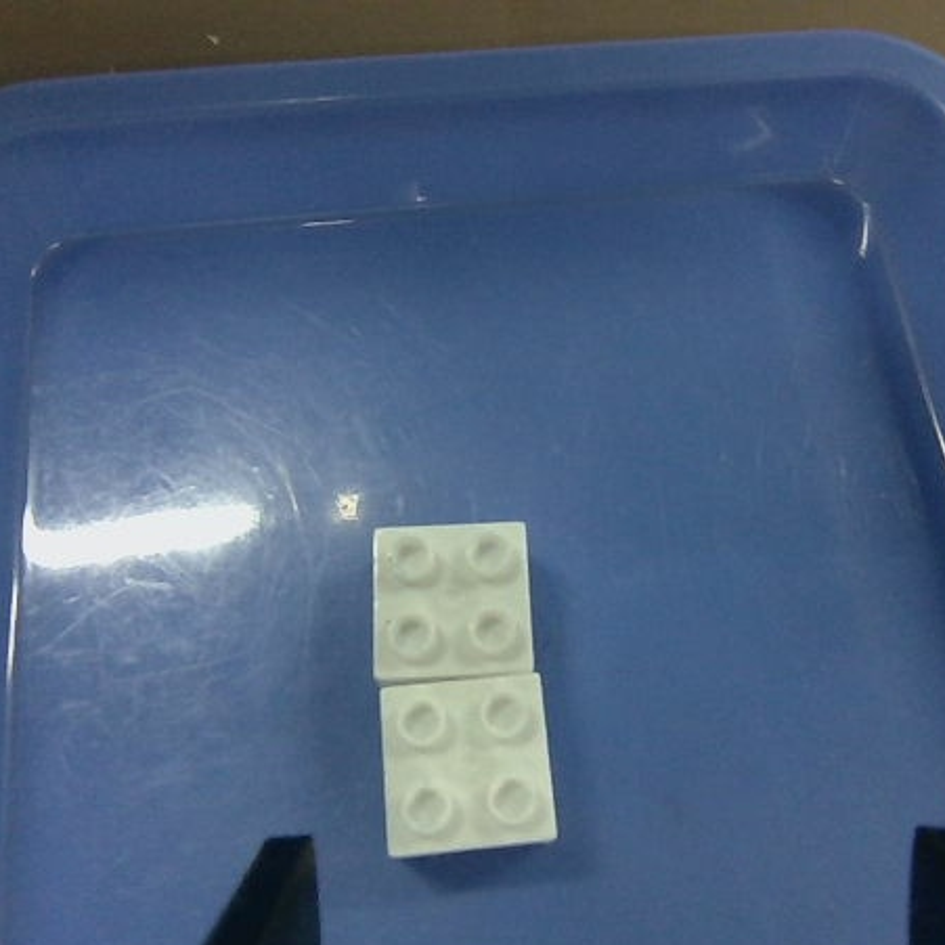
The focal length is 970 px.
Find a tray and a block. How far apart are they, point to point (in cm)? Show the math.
Tray: pixel (711, 309), depth ≈ 24.7 cm
Block: pixel (464, 742), depth ≈ 18.9 cm
Gap in the image plane ≈ 11.2 cm
Depth gap = 24.7 - 18.9 = 5.8 cm
Straight-line distance = sqrt(gap in the image plane^2 + depth gap^2) = sqrt(11.2^2 + 5.8^2) = 12.6 cm
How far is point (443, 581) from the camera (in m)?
0.198
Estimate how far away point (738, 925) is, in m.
0.196
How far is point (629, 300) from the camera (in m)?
0.247
